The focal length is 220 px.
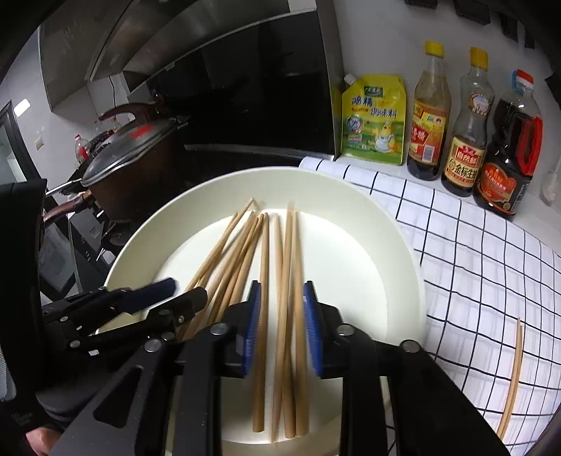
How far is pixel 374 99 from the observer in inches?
12.27

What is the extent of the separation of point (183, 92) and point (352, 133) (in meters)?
0.476

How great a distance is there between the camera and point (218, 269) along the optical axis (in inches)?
8.97

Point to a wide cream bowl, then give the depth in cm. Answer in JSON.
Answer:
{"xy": [392, 226], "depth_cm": 15.8}

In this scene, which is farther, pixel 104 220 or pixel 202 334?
pixel 104 220

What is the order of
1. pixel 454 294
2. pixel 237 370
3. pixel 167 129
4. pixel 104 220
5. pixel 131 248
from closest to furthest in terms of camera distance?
pixel 237 370
pixel 454 294
pixel 131 248
pixel 167 129
pixel 104 220

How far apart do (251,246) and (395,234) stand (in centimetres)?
15.2

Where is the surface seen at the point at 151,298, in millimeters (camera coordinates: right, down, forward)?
(-107, 49, 150)

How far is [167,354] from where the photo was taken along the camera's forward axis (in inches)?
2.55

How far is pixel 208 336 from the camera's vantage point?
7.3 cm

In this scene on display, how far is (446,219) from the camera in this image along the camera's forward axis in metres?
0.239

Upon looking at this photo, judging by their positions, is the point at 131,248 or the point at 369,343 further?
the point at 131,248

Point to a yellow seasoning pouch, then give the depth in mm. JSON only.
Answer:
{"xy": [373, 122], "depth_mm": 336}

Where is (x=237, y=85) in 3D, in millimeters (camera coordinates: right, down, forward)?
(-95, -335, 374)

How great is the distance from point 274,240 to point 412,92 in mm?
358

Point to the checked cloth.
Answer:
[491,253]

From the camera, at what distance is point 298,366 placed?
0.148 metres

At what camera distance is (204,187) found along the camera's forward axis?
0.833 feet

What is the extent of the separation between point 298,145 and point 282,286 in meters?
0.325

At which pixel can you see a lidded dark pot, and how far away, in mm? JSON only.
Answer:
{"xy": [133, 158], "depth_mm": 215}

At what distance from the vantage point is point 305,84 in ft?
1.004
